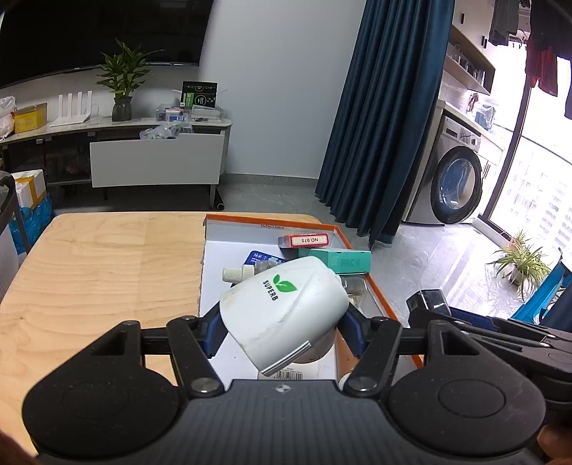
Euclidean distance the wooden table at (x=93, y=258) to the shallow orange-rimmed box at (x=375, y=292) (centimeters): 42.5
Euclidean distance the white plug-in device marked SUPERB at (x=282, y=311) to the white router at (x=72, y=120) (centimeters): 156.4
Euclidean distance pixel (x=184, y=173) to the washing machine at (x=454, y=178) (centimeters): 160.8
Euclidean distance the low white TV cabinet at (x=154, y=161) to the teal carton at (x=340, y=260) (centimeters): 99.1
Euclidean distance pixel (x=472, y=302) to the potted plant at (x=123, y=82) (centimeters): 208.3
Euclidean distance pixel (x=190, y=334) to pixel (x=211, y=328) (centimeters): 2.2
